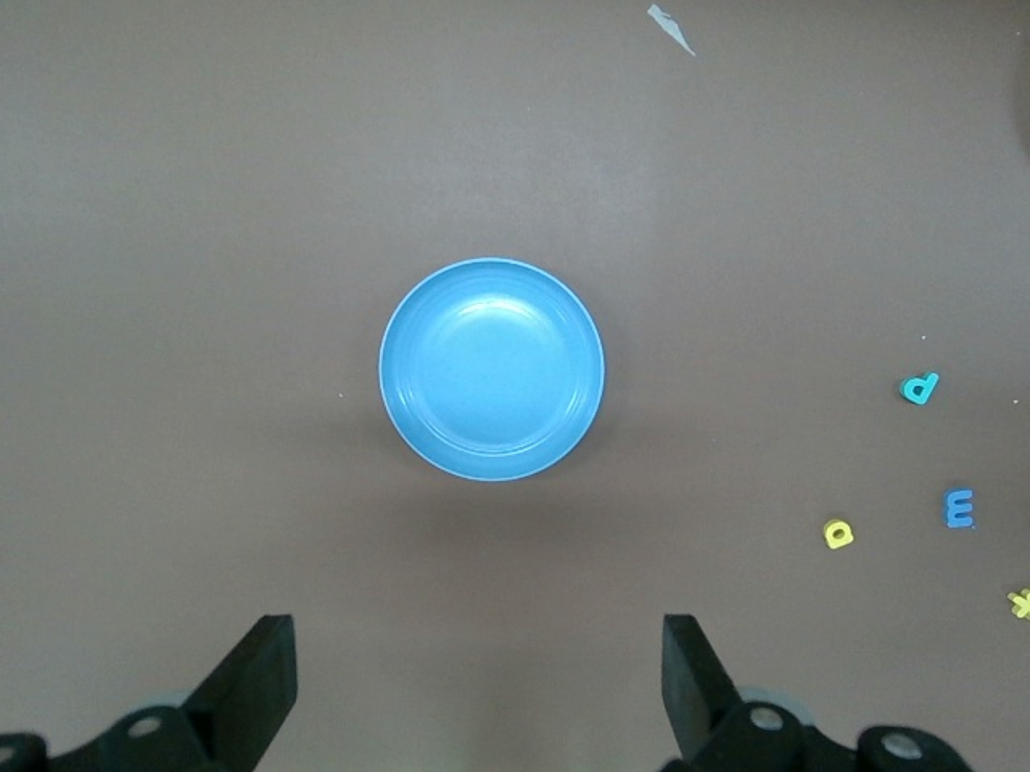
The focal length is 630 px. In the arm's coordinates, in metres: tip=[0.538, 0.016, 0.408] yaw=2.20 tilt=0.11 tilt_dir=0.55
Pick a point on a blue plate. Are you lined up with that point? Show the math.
Blue plate: at (491, 354)
Going straight down, the gripper lands at: (512, 374)
Gap right in the picture: about -0.018 m
Gap up in the picture: about 0.018 m
Picture right, in the arm's axes = (cos(yaw), sin(yaw)) = (cos(2.20), sin(2.20)) = (-0.589, 0.808)
Picture up, in the arm's axes = (-sin(yaw), cos(yaw)) = (-0.808, -0.589)
Move = gap right * picture right + gap up * picture up = -0.018 * (-0.589, 0.808) + 0.018 * (-0.808, -0.589) = (-0.004, -0.025) m
New position = tip + move = (0.538, 0.016) + (-0.004, -0.025) = (0.534, -0.009) m
Distance to move = sqrt((-0.004)^2 + (-0.025)^2) = 0.025 m
Lined up (within 0.02 m)? 0.025 >= 0.02, so no
